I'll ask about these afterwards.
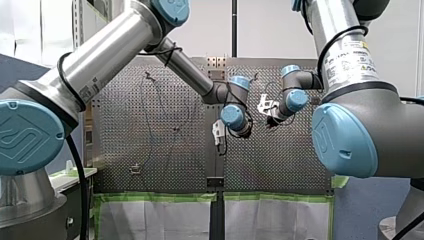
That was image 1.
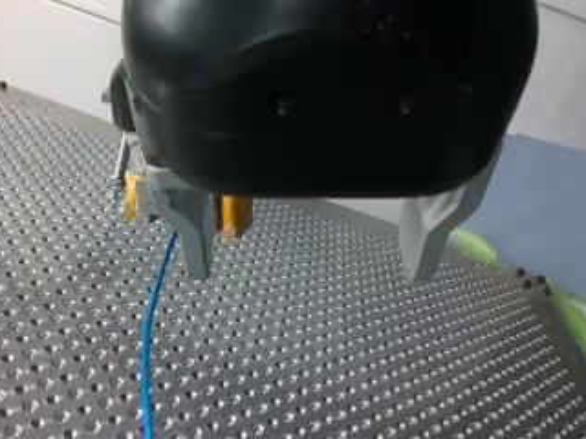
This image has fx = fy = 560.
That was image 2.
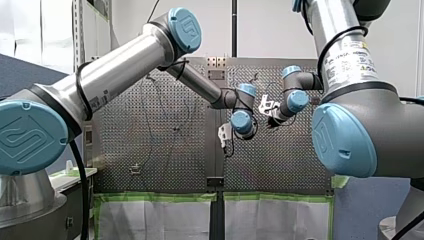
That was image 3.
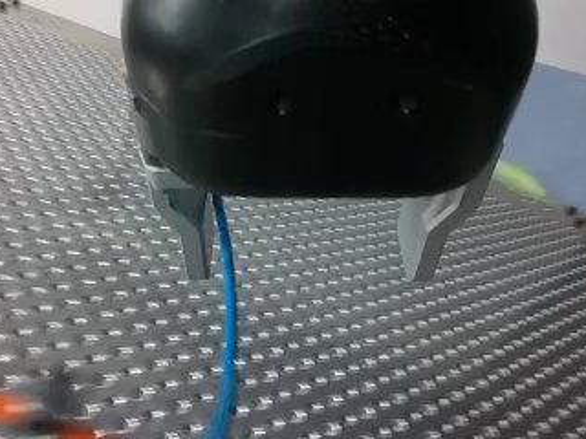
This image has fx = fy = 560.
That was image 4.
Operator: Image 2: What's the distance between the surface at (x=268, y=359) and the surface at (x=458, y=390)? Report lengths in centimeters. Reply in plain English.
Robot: A straight line from the surface at (x=268, y=359) to the surface at (x=458, y=390) would be 17.9 cm long.
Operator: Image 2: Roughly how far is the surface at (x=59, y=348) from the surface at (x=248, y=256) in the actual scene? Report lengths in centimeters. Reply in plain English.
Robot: The distance of the surface at (x=59, y=348) from the surface at (x=248, y=256) is about 22.9 cm.
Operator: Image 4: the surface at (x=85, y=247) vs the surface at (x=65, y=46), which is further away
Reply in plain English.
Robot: Between the surface at (x=85, y=247) and the surface at (x=65, y=46), the one lying at greater depth is the surface at (x=65, y=46).
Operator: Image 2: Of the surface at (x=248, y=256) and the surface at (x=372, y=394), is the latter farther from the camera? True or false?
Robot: False.
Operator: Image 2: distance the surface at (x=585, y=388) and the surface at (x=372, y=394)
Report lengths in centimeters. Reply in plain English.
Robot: The surface at (x=585, y=388) and the surface at (x=372, y=394) are 26.7 cm apart.
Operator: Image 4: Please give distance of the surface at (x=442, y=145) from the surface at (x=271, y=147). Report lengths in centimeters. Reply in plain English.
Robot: The direct distance between the surface at (x=442, y=145) and the surface at (x=271, y=147) works out to 2.6 cm.
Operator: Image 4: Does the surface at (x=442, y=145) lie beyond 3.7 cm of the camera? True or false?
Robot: True.
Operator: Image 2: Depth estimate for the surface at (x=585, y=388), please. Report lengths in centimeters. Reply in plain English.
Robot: From the lens, the surface at (x=585, y=388) is about 57.7 cm away.
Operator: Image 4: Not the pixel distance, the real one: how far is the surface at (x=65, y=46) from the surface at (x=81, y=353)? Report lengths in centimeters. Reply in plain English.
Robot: The 3D distance between the surface at (x=65, y=46) and the surface at (x=81, y=353) comes to 44.8 cm.
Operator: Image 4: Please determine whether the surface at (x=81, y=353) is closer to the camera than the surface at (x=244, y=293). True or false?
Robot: True.
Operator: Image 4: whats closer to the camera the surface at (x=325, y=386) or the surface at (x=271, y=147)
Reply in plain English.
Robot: Checking the surface at (x=325, y=386) against the surface at (x=271, y=147), the one with less depth is the surface at (x=271, y=147).
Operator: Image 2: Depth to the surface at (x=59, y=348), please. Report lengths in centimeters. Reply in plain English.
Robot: The distance between the camera and the surface at (x=59, y=348) comes out to 37.1 cm.
